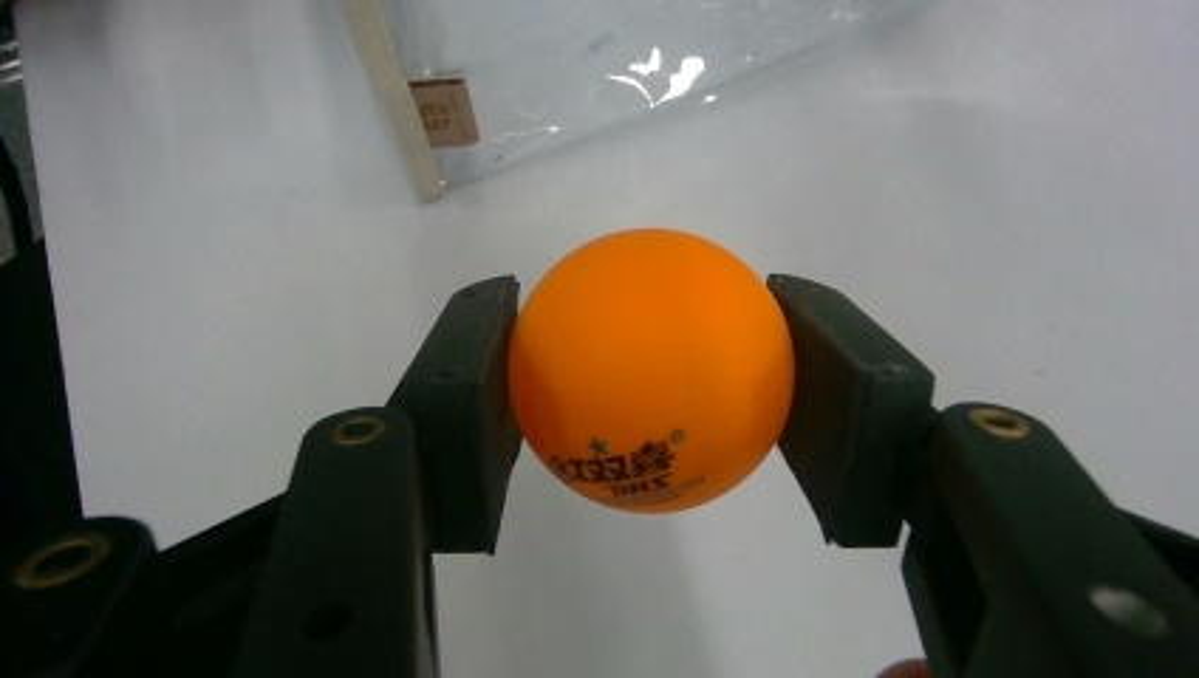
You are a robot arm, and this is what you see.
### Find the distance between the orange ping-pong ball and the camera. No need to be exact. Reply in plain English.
Looks like 3 inches.

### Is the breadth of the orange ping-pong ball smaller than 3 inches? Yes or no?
yes

